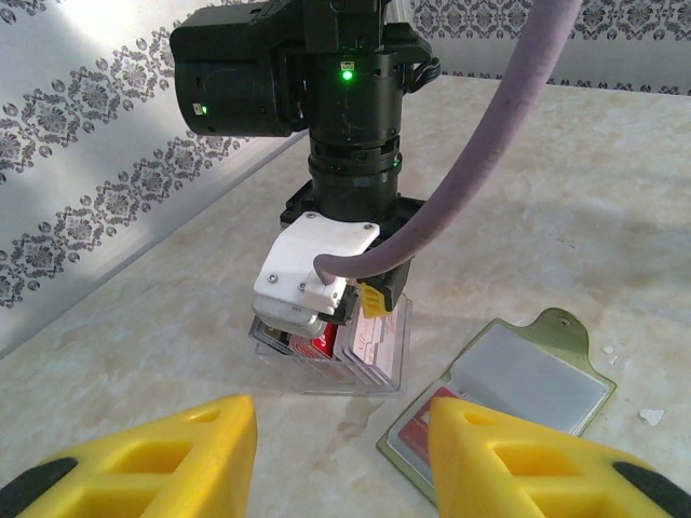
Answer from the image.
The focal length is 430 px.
Prompt: How much distance separates the camera from the spot at <595, 244>? Measure in centimeters. No need to be exact.
Response: 42cm

Prompt: How far away from the viewer does the spot at <236, 445> sit? Measure in centimeters. No need to be exact.
Response: 8cm

Prompt: Guess how far the spot at <570, 195> is from the lens. Measure in centimeters. No need to be exact.
Response: 47cm

Prompt: The spot at <638, 67> is how far from the spot at <236, 445>? Measure in centimeters. No need to be exact.
Response: 80cm

Prompt: Estimate, in the real 3D scene, the distance from the spot at <117, 226> to the spot at <189, 225>. Measure in centimeters. No need to be exact.
Response: 10cm

Prompt: What's the depth of the spot at <117, 226> in this frame? Measure in centimeters. No need to be exact.
Response: 61cm

Prompt: The spot at <531, 411> or the spot at <189, 225>: which one is farther away from the camera?
Response: The spot at <189, 225>

Prompt: Range to the spot at <638, 67>? Measure in centimeters. No need to be exact.
Response: 63cm

